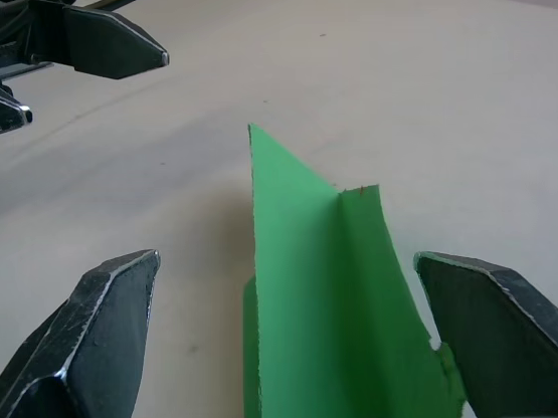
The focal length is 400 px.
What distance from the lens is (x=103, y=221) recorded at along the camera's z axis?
19.0 cm

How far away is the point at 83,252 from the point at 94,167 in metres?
0.070

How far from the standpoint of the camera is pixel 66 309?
0.066 metres

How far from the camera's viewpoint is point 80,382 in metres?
0.058

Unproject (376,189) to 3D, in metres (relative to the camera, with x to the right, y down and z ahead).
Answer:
(0.038, -0.008, 0.155)

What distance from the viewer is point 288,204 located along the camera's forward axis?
0.136m

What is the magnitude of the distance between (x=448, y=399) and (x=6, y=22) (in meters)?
0.215

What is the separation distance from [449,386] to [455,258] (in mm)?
29

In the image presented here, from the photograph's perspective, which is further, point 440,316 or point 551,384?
point 440,316

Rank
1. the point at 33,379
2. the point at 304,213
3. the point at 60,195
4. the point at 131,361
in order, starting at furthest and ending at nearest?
the point at 60,195 > the point at 304,213 > the point at 131,361 > the point at 33,379

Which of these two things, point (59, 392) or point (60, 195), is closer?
point (59, 392)

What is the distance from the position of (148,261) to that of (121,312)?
0.025 m

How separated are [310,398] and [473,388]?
0.122ft

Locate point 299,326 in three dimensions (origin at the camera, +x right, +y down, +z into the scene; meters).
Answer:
(0.006, 0.033, 0.109)

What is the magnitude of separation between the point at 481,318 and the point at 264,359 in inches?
1.91

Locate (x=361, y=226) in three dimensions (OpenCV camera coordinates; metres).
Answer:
(0.031, 0.007, 0.149)

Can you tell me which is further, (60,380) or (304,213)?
(304,213)

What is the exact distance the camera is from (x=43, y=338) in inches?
2.38

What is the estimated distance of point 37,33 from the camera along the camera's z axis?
170 mm

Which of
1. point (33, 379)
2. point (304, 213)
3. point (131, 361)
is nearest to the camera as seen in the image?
point (33, 379)

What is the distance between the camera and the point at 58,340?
6.0 centimetres

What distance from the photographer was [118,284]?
0.240ft

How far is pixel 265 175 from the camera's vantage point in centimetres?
13.6
